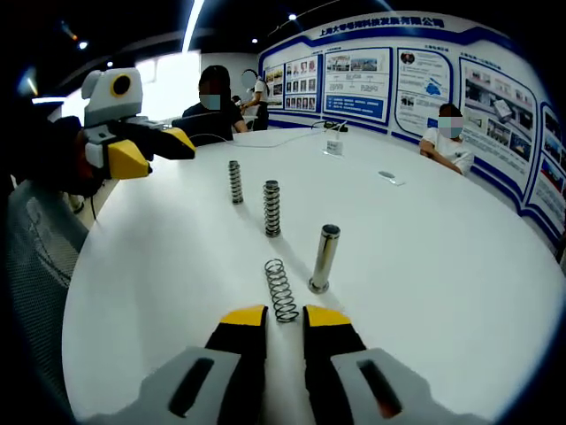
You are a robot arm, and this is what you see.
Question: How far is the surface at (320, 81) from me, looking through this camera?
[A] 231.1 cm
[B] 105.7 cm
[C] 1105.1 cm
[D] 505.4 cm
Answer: A

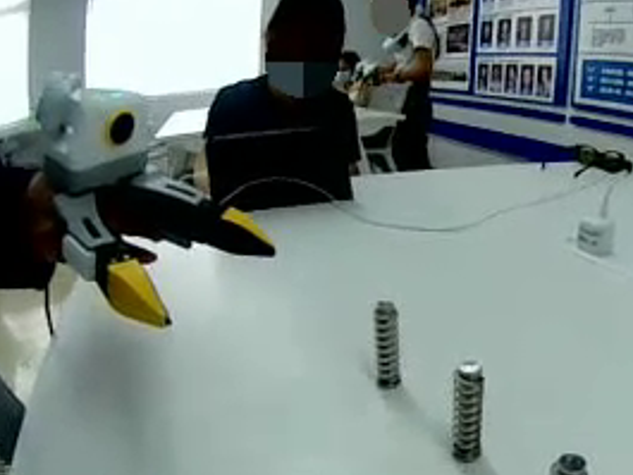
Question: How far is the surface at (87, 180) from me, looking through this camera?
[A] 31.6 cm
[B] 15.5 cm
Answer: A

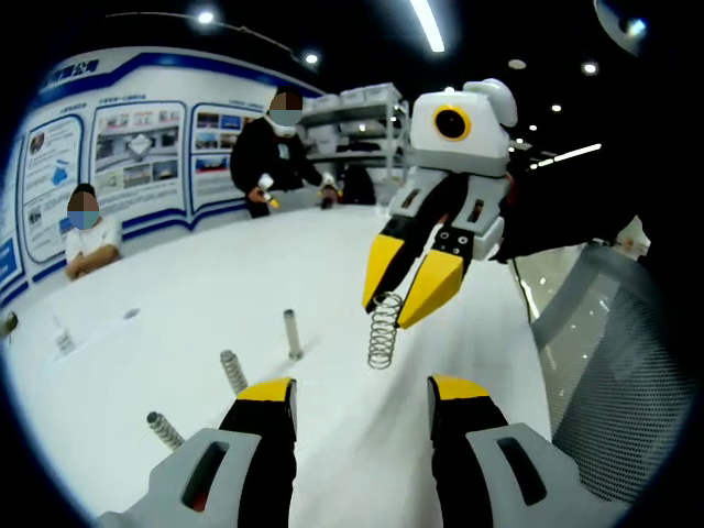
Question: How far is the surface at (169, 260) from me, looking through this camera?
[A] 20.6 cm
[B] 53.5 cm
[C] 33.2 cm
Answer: B

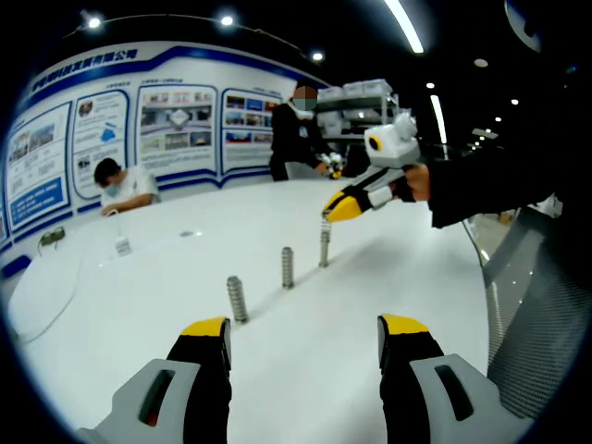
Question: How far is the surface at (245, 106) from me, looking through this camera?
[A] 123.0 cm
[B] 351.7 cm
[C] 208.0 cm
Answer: C

